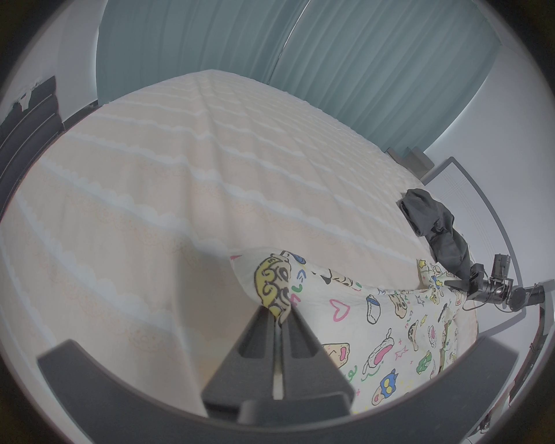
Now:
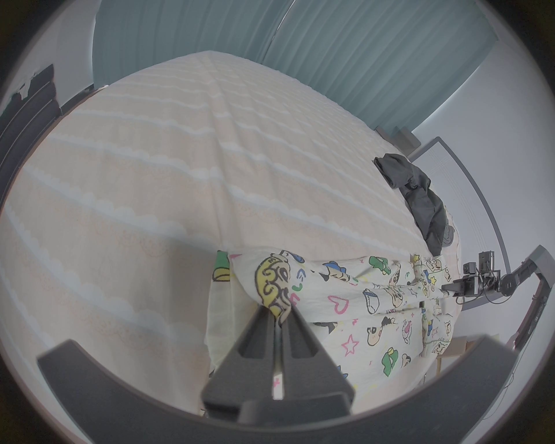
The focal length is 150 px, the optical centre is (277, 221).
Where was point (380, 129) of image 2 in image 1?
[391, 150]
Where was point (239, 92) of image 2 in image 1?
[237, 126]
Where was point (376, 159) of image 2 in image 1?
[402, 202]
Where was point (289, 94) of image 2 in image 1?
[300, 122]
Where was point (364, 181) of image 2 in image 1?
[394, 244]
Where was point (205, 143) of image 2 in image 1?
[172, 250]
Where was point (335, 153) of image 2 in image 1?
[362, 212]
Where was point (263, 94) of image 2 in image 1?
[269, 126]
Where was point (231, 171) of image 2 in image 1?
[216, 312]
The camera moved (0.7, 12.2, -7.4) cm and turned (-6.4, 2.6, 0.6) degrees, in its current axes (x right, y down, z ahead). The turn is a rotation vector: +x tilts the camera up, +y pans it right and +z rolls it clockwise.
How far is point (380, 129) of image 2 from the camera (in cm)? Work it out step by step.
In image 1: (391, 150)
Lens distortion: too large to triangulate
Estimated depth ~ 127.9 cm
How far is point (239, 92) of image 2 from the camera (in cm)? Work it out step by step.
In image 1: (237, 126)
Lens distortion: too large to triangulate
Estimated depth ~ 30.9 cm
